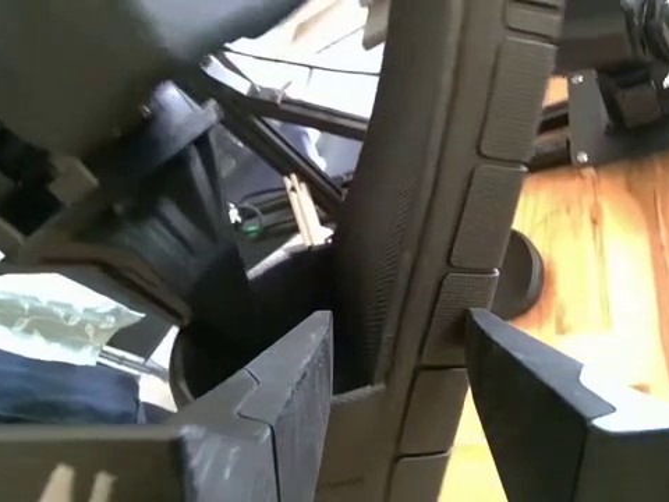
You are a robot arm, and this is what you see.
The depth of the point at (149, 195) exceeds that of the upright black sole at pixel (445, 195) by 0.044 metres.
Taking depth into account, the upright black sole at pixel (445, 195) and the point at (149, 195) are 0.092 metres apart.
The point at (59, 105) appears at a camera distance of 0.082 metres.
The point at (49, 215) lies at a distance from the point at (18, 59) of about 0.068 metres.
The point at (49, 215) lies at roughly 0.132 metres from the camera.
In terms of distance to the camera, between the point at (647, 204) and the point at (18, 59) the larger belongs to the point at (647, 204).
Seen from the camera, the point at (141, 147) lies at a depth of 0.132 metres.
